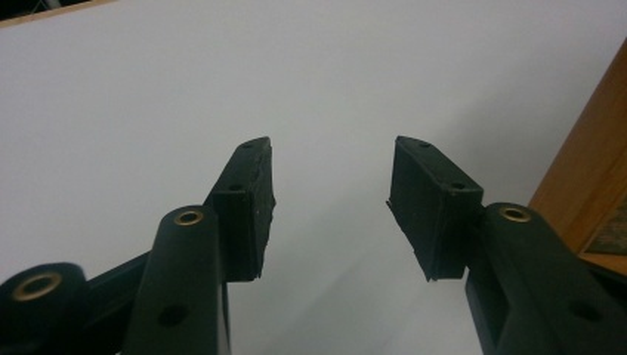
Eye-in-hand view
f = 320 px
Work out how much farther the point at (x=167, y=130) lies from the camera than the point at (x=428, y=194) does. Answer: About 12.0cm
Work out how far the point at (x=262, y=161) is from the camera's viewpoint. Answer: About 9.8cm
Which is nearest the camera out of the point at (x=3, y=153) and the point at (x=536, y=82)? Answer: The point at (x=3, y=153)
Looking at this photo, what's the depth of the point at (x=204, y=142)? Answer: About 20.2cm
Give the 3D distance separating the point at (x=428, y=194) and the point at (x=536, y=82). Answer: About 26.2cm
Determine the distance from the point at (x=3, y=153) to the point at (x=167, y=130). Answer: About 9.0cm
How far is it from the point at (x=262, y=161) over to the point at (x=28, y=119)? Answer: About 20.2cm
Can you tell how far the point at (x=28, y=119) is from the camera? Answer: About 20.5cm
